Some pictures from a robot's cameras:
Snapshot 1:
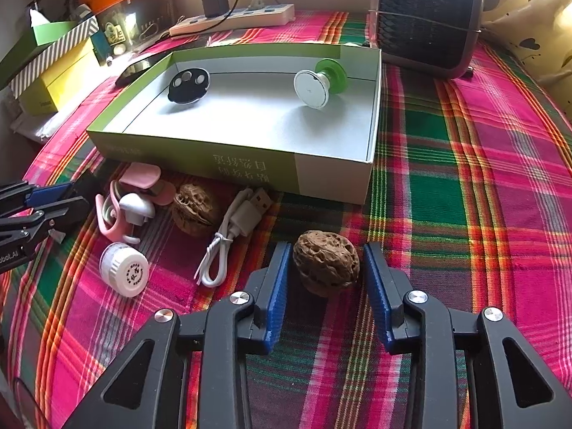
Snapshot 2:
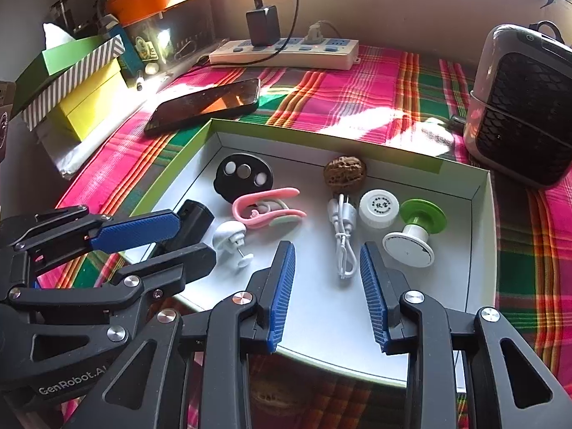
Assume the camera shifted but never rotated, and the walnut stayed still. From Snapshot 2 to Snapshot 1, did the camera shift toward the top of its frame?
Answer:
Yes.
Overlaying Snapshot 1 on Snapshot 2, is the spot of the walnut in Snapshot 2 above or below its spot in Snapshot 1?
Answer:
Above.
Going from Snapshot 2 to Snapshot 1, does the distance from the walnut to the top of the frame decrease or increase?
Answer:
Increase.
